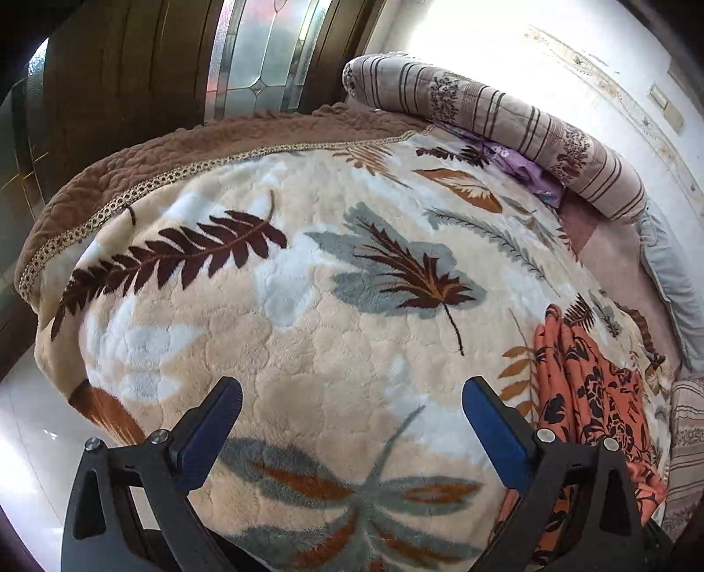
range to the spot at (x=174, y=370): 12.2 centimetres
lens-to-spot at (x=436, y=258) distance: 24.0 centimetres
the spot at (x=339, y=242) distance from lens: 20.2 centimetres
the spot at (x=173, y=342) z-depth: 12.9 centimetres
